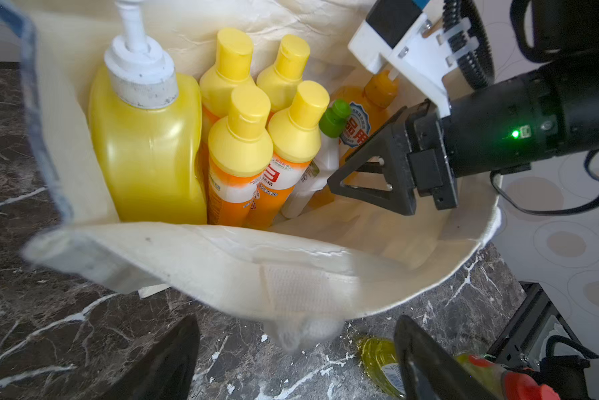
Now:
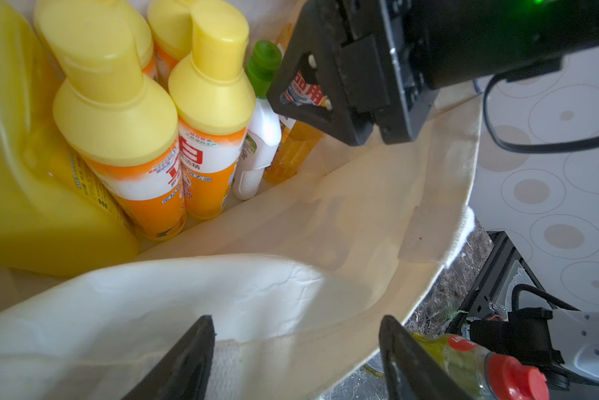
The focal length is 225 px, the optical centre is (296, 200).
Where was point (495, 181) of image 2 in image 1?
[527, 230]
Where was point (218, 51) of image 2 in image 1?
[309, 111]
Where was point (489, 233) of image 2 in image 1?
[521, 283]
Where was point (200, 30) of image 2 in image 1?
[301, 99]
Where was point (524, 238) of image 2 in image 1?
[561, 293]
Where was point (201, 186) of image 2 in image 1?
[266, 199]
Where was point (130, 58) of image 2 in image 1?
[266, 115]
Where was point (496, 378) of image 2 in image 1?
[512, 392]
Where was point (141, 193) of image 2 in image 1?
[237, 197]
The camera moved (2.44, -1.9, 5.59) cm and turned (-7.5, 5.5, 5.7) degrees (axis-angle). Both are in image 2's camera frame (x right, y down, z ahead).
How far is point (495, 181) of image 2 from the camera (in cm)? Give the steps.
Match in image 1: (527, 230)
Lens distortion: small
Without the rotation = (527, 230) rotated by (7.5, -5.5, -5.7) degrees = (486, 179)
Parallax in x = 486 − 495 = -9 px, too small to triangulate
Estimated depth ≈ 56.5 cm
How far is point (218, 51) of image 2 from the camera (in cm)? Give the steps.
Match in image 1: (309, 111)
Lens distortion: small, but non-square pixels can throw off triangulation
Estimated depth ≈ 11.0 cm
